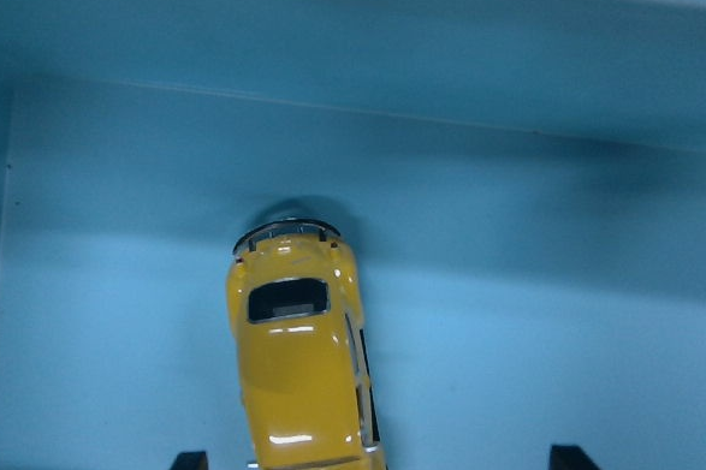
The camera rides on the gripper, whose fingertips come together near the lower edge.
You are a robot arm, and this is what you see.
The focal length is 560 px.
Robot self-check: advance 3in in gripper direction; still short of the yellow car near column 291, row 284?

No

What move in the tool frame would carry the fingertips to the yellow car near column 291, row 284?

1.0in to the left, 1.9in up and 1.2in forward

